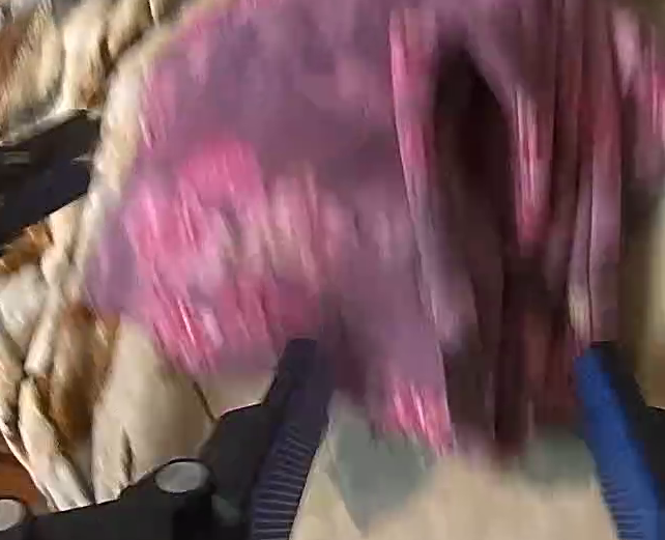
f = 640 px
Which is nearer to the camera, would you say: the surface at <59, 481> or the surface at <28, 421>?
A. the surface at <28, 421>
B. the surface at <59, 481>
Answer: B. the surface at <59, 481>
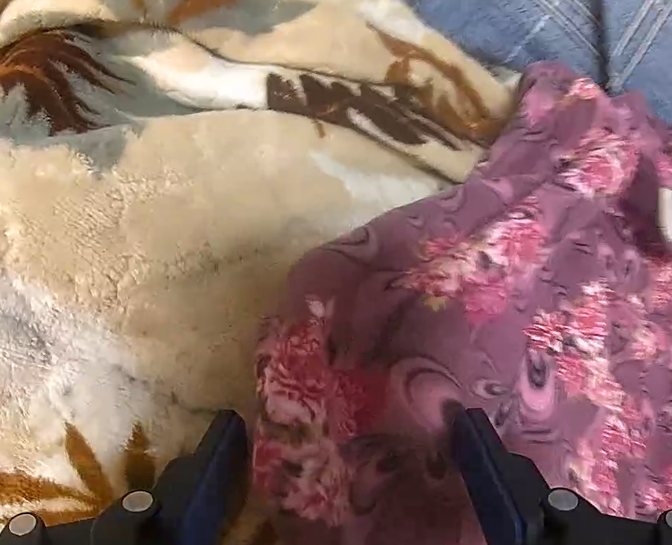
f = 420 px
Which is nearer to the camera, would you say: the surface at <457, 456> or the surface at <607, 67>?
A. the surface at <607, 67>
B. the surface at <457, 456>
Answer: B. the surface at <457, 456>
